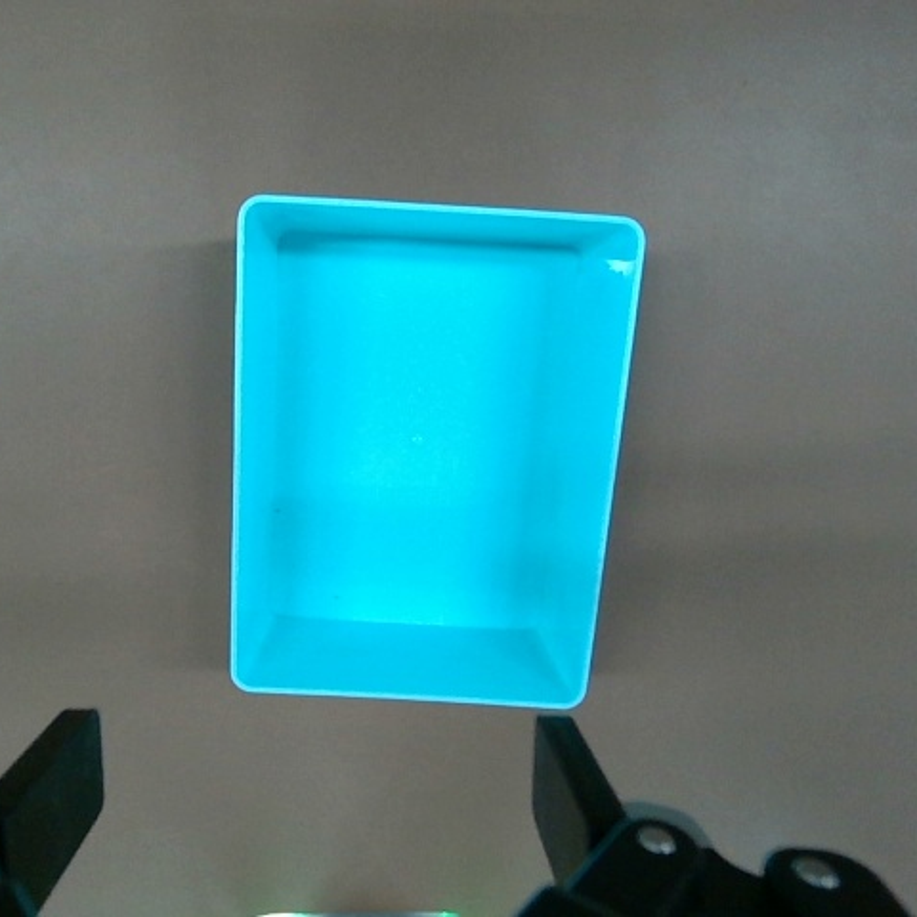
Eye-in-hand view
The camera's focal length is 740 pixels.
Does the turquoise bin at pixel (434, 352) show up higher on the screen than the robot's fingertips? yes
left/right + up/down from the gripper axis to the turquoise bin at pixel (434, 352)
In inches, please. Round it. right 2 and up 4
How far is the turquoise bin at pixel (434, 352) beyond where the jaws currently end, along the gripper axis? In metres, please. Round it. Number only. 0.39
